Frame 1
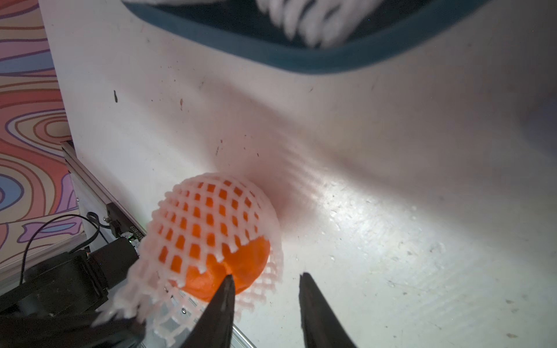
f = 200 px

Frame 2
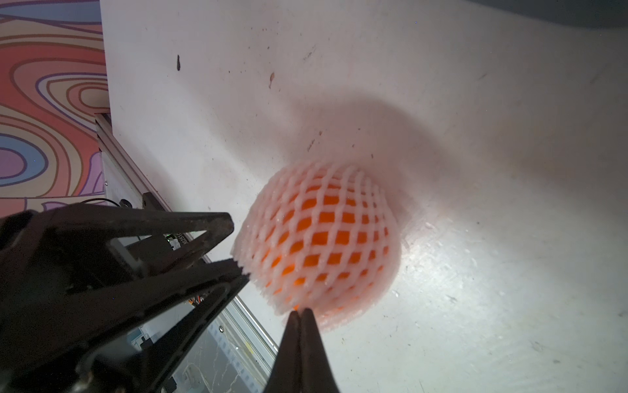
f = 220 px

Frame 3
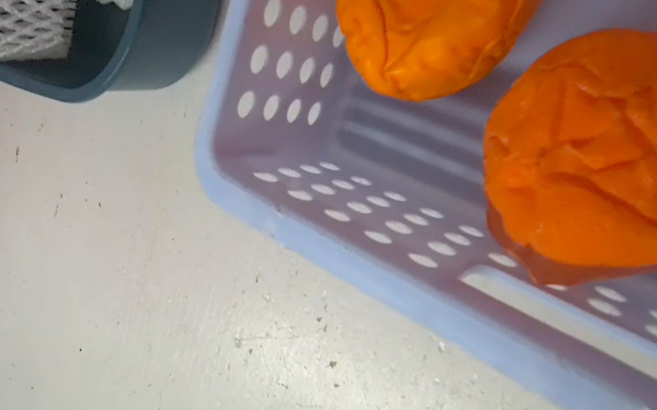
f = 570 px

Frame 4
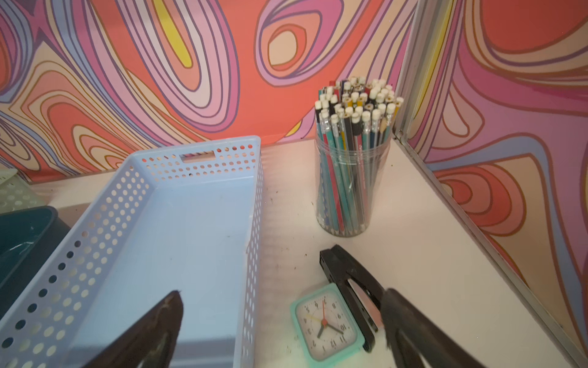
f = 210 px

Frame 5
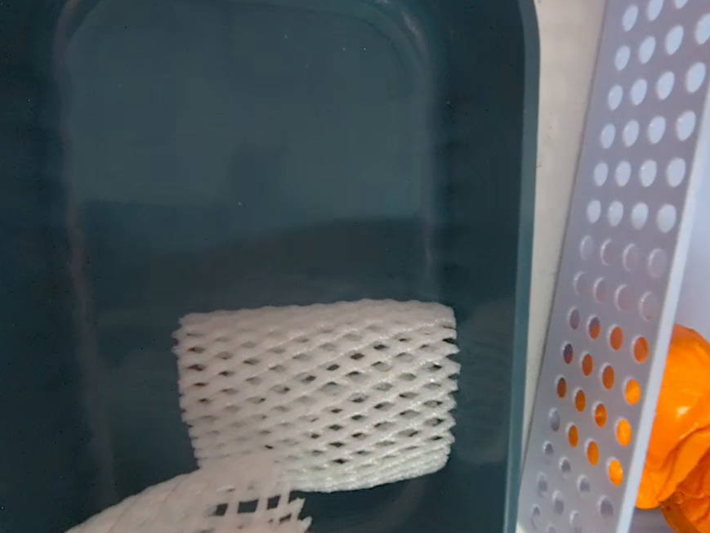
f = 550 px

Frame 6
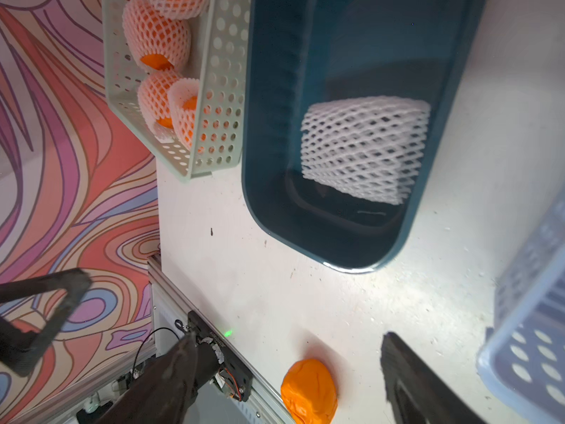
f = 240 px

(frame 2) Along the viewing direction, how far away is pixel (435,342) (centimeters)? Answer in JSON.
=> {"answer_cm": 14}
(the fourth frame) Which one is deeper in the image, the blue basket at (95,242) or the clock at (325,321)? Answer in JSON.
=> {"answer": "blue basket"}
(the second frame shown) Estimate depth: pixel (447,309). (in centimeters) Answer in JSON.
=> {"answer_cm": 13}
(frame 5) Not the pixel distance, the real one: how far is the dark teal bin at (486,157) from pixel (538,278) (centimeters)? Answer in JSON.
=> {"answer_cm": 8}
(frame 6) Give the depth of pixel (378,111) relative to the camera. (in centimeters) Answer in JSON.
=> {"answer_cm": 17}
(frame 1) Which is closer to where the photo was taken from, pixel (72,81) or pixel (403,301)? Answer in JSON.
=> {"answer": "pixel (403,301)"}
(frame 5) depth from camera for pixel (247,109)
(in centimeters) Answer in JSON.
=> {"answer_cm": 21}
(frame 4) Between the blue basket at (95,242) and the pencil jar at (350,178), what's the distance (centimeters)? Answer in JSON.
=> {"answer_cm": 37}
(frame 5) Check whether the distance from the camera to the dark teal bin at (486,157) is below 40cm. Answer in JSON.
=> {"answer": true}
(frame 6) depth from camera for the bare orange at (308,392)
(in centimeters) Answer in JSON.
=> {"answer_cm": 29}
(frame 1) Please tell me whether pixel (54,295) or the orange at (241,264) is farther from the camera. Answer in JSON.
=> {"answer": "pixel (54,295)"}
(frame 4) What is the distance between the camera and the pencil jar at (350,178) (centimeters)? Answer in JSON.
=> {"answer_cm": 23}
